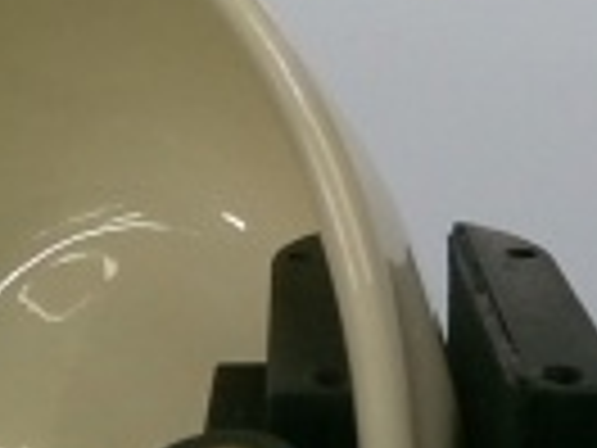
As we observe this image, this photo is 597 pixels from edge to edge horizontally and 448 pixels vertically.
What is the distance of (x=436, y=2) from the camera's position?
1.417 ft

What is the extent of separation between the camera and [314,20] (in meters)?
0.439

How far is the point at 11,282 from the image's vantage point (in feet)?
0.586

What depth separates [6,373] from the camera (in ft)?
0.580

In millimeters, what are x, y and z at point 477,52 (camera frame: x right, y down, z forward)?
(72, -69, 398)

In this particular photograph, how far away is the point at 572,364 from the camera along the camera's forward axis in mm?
77

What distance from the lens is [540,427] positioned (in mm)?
74

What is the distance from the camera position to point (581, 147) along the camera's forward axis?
0.345 metres

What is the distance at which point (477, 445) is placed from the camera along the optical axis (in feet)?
0.275

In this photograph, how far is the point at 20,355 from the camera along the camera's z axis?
0.579 feet
